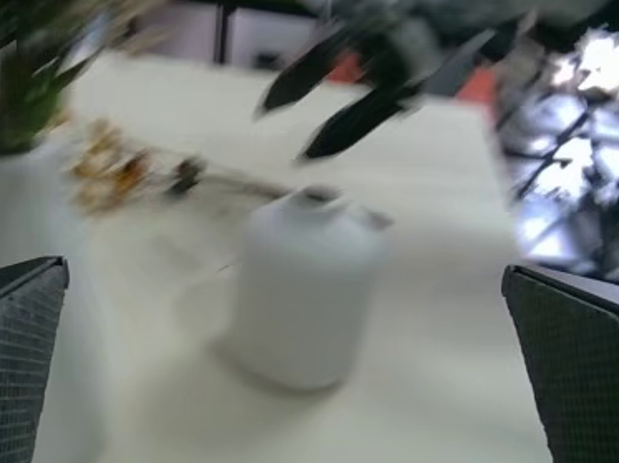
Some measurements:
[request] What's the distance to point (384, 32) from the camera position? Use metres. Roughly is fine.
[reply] 0.40 m.
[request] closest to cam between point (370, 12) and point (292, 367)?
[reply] Point (292, 367).
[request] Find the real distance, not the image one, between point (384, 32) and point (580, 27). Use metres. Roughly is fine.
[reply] 0.14 m.
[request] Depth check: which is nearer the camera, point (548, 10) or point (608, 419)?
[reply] Point (608, 419).
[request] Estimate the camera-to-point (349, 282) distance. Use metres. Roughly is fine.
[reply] 0.31 m.
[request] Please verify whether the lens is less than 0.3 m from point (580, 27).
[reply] No.
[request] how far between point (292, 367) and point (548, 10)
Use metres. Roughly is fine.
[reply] 0.29 m.
